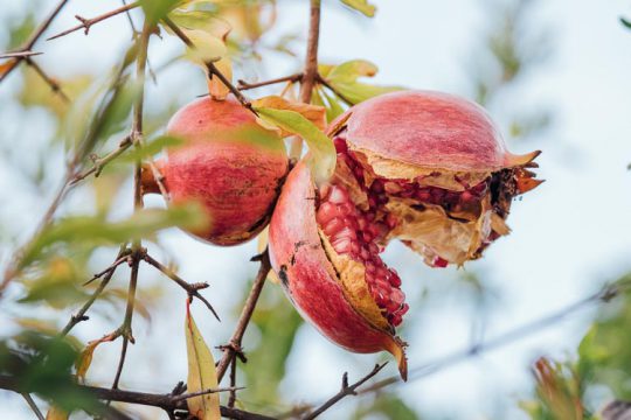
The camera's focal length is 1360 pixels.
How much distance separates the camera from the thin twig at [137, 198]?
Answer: 66.6 centimeters.
